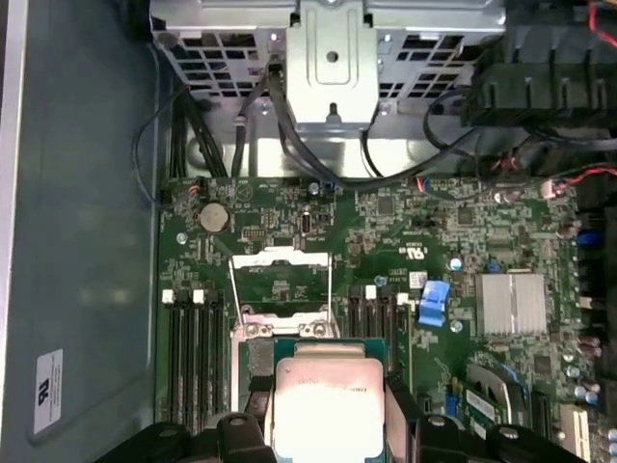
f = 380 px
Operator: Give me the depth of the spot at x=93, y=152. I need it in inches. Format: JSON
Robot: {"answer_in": 7.5}
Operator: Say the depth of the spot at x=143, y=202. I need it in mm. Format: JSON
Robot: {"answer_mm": 251}
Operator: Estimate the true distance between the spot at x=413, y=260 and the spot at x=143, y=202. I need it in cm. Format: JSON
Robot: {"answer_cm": 18.9}
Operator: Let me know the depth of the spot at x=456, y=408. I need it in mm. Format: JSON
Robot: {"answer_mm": 254}
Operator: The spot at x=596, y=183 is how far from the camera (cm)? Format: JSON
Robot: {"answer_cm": 26.1}
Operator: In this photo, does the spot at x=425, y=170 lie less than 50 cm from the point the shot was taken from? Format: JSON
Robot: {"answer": true}
